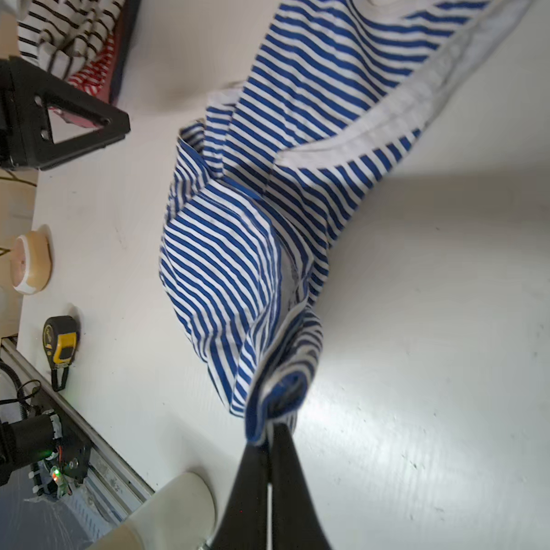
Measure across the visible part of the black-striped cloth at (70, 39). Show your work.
Real size ≈ 12.2 cm
Opposite edges: (18, 39), (107, 39)
Size in pixels = 107 - 18 = 89 px
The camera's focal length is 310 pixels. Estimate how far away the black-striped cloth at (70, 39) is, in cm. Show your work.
Distance from the camera = focal length · real size / size in pixels = 310 · 12.2 / 89 = 42.5 cm
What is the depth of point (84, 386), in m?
0.492
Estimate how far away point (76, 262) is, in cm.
52.1
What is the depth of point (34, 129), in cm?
25.3
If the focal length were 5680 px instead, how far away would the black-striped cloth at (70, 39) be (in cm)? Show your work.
Distance from the camera = focal length · real size / size in pixels = 5680 · 12.2 / 89 = 778.6 cm
